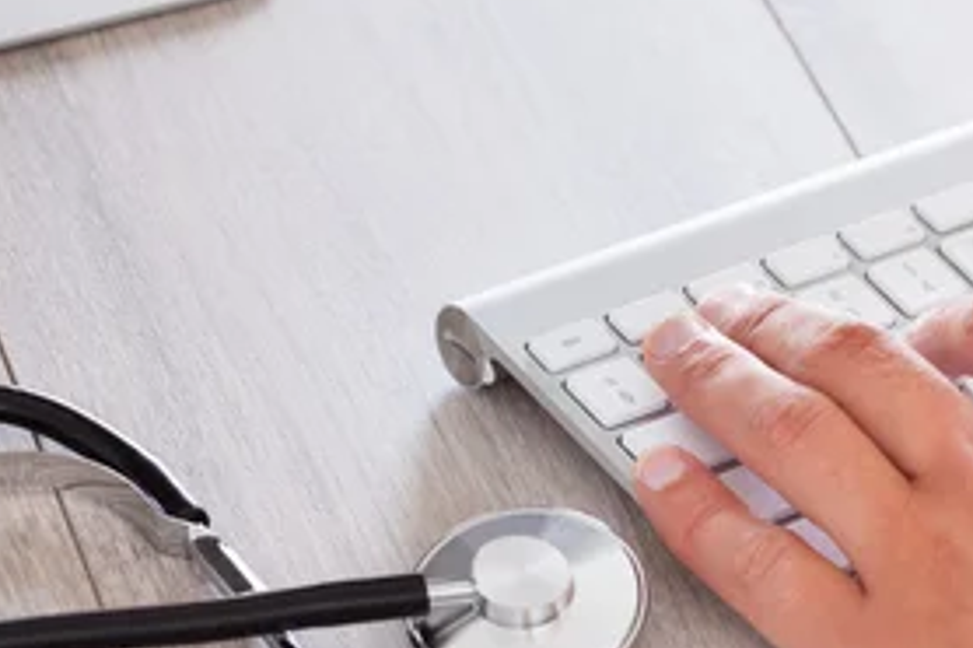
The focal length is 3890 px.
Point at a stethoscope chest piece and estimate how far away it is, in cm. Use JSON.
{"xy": [530, 604], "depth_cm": 78.1}
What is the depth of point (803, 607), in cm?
77.3
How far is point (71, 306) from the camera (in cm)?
83.4
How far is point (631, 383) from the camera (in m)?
0.81
